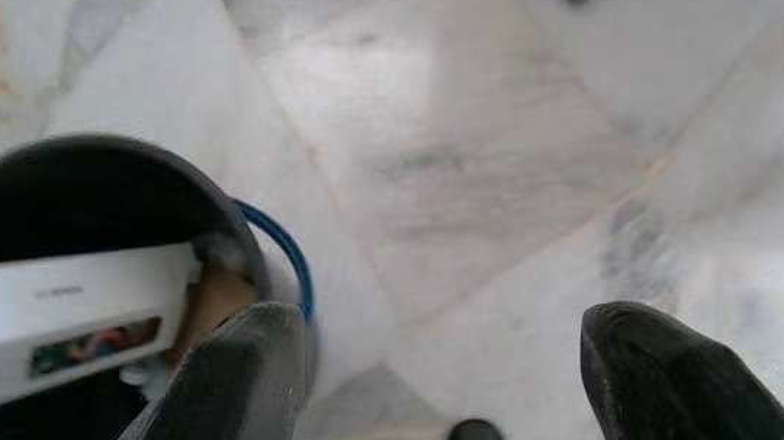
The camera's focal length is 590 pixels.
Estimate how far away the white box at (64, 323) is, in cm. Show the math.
True span ~ 11.1 cm
Edge pixels: (57, 258), (70, 380)
Span in the image = sqrt((70 - 57)**2 + (380 - 258)**2) = 123 px
Depth = focal length * true span / span in the image = 590 * 11.1 / 123 = 53.2 cm
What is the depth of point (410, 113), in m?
0.700
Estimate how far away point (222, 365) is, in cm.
7.1
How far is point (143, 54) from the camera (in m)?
0.757
